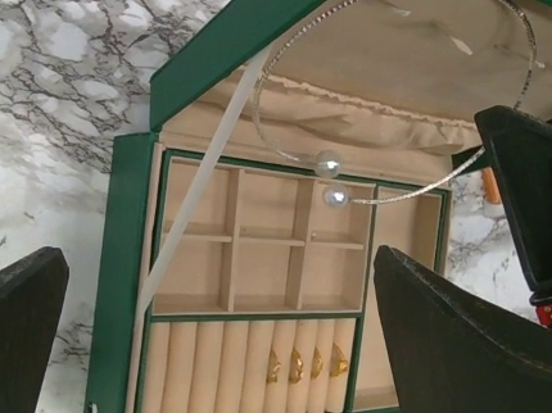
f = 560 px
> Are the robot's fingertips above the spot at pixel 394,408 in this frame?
yes
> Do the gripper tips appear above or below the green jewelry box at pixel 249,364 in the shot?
above
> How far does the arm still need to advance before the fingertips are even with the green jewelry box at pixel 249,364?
0.05 m
